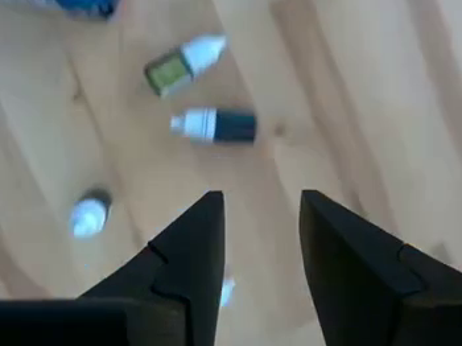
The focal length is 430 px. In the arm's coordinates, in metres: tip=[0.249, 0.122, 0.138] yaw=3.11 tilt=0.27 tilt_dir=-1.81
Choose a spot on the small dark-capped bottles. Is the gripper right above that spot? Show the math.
Small dark-capped bottles: pixel (215, 126)
Spot straight below the gripper: (231, 146)
Gap right in the image ≈ -0.010 m
Gap up in the image ≈ 0.013 m
Image right, in the arm's axes = (cos(yaw), sin(yaw)) = (cos(3.11), sin(3.11)) = (-1.000, 0.032)
Image up, in the arm's axes = (-sin(yaw), cos(yaw)) = (-0.032, -1.000)
Move = gap right × image right + gap up × image up = -0.010 × (-1.000, 0.032) + 0.013 × (-0.032, -1.000) = (0.010, -0.013) m
Target = tip + move = (0.249, 0.122) + (0.010, -0.013) = (0.259, 0.109) m
Distance to move = √(0.010² + (-0.013)²) = 0.016 m
Lined up (within 0.02 m)? 0.016 < 0.02, so yes
